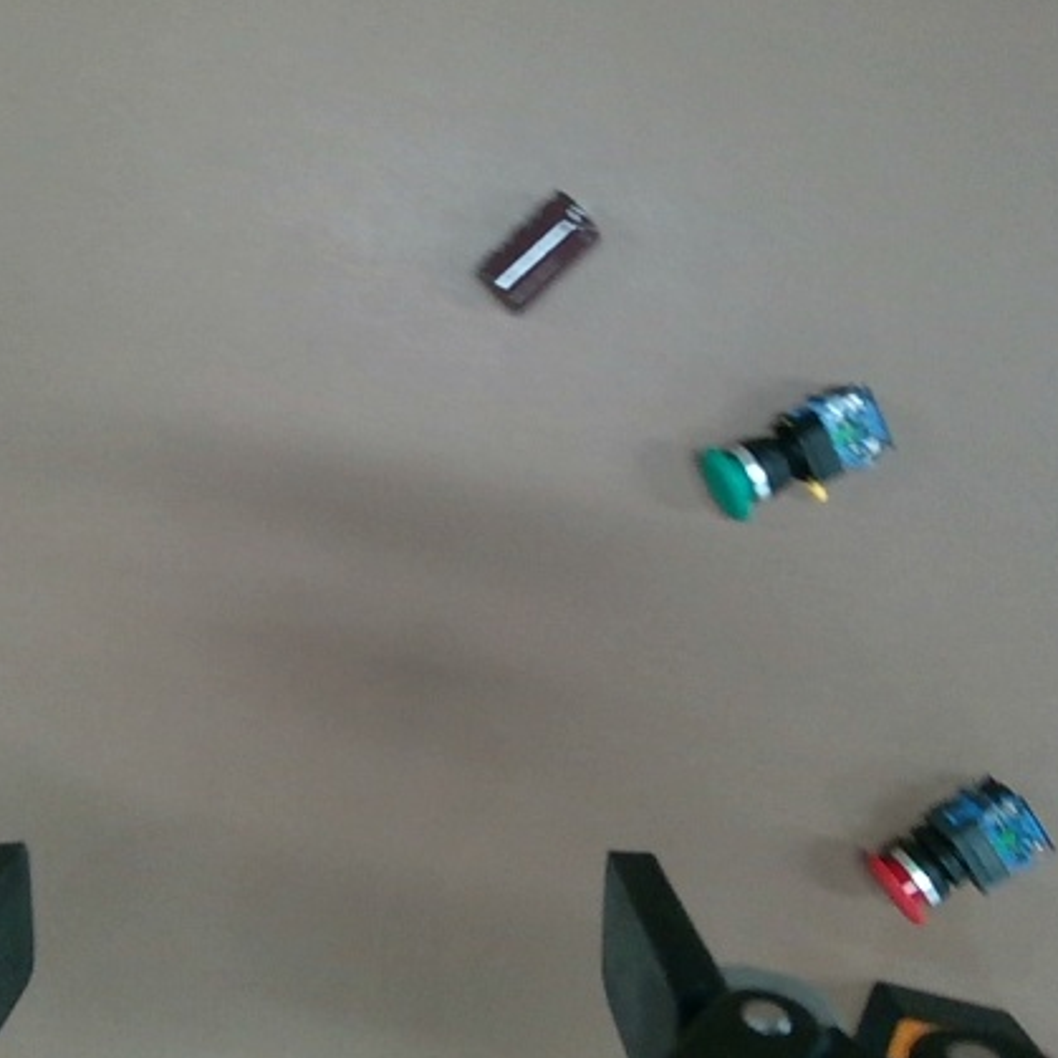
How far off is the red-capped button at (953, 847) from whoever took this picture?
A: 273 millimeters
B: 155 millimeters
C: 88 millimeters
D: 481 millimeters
D
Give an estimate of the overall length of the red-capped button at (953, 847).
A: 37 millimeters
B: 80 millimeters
B
